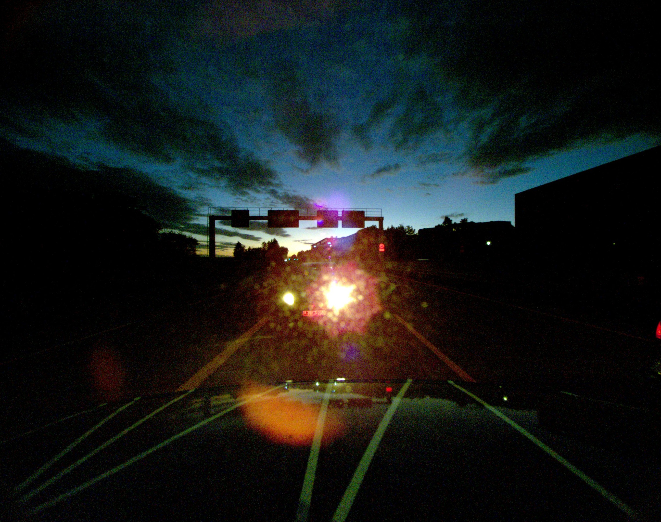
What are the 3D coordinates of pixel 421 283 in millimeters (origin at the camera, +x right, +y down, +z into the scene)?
(5457, 1196, 14179)

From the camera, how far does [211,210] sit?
2873 cm

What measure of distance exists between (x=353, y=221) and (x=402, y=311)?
79.0ft

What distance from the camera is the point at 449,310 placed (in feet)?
23.5

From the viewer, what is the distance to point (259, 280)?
21.6 metres

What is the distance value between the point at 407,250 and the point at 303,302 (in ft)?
179

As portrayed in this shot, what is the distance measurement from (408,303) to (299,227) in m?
23.5

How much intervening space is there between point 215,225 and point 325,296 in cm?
2868

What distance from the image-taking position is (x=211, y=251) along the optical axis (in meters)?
28.7

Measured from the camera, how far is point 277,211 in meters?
29.2

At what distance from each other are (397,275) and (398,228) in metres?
45.7

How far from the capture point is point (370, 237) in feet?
234

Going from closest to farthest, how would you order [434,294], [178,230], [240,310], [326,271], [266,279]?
[326,271]
[240,310]
[434,294]
[266,279]
[178,230]

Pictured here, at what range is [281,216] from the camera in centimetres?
2919

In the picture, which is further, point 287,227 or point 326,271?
point 287,227

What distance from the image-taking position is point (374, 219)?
97.2ft

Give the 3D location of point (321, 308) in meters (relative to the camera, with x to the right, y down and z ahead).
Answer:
(-0.21, 0.96, 4.92)

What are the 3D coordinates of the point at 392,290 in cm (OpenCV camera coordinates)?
(304, 135, 1161)

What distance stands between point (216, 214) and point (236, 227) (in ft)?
8.86

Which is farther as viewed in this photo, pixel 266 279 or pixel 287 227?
pixel 287 227

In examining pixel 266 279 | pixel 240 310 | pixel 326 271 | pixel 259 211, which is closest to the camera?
pixel 326 271

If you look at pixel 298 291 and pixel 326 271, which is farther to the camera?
pixel 326 271

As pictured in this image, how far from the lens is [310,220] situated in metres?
30.1
